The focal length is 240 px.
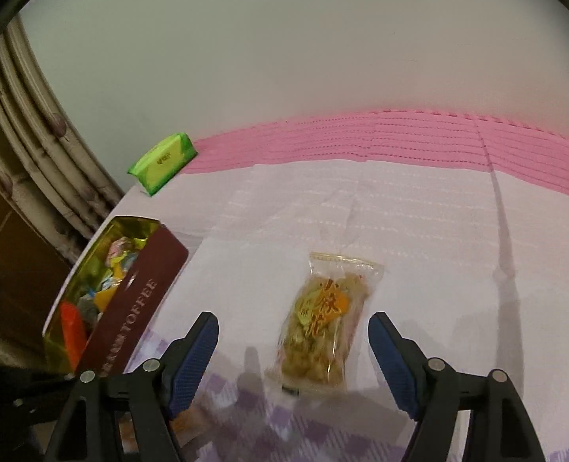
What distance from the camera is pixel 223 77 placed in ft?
1.26

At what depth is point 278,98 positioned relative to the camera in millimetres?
386

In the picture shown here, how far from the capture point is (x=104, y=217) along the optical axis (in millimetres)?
886

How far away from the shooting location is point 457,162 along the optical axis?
20.3cm

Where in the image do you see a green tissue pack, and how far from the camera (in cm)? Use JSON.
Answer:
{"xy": [163, 163], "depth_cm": 41.9}

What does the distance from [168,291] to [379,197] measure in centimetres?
22.6

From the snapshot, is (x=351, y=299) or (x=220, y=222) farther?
(x=220, y=222)

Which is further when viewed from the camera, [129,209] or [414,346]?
[129,209]

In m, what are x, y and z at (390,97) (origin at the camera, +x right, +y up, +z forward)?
(0.157, 0.206, 0.303)

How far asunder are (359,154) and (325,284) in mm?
177

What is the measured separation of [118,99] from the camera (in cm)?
50.1

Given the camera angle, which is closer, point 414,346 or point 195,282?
point 414,346

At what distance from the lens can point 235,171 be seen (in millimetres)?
340

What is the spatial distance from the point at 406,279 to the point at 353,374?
7.2cm

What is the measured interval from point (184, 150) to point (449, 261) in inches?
18.62

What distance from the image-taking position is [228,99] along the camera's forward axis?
1.387 ft

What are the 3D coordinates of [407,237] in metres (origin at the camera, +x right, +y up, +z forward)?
(0.094, -0.004, 0.170)

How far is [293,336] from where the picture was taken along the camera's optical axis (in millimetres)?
134
